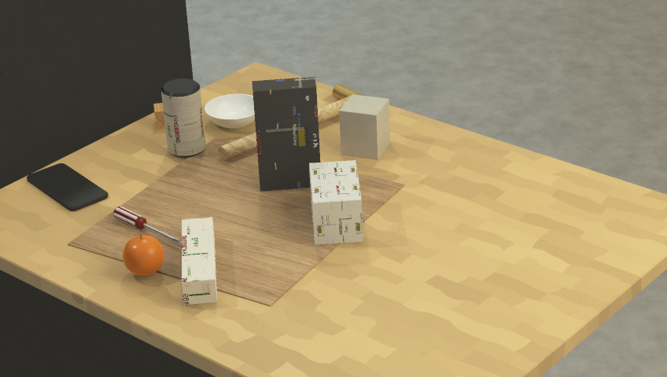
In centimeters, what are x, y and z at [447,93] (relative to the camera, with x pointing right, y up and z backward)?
(36.1, 30.1, -478.1)

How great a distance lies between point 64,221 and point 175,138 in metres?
0.260

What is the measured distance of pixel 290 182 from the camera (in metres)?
2.477

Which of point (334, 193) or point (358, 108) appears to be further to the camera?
point (358, 108)

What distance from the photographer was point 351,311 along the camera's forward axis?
2.165 metres

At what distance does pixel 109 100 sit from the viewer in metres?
2.941

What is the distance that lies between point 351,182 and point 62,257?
1.503 ft

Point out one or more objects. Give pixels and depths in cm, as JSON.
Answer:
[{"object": "phone", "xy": [67, 187], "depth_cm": 250.9}, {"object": "screwdriver", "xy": [137, 221], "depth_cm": 237.9}]

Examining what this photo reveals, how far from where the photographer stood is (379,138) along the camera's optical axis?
2556mm

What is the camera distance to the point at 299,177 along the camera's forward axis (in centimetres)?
247.3

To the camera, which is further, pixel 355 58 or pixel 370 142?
pixel 355 58

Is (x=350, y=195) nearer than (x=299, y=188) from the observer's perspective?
Yes

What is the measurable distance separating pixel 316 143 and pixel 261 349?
1.532 ft

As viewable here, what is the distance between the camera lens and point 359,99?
257.9cm

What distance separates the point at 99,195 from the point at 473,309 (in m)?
0.686

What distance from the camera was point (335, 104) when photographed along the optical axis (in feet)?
8.849

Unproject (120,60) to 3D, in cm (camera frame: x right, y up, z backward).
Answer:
(-41.1, 24.7, -293.3)

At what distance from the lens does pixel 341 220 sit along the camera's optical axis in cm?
230.7
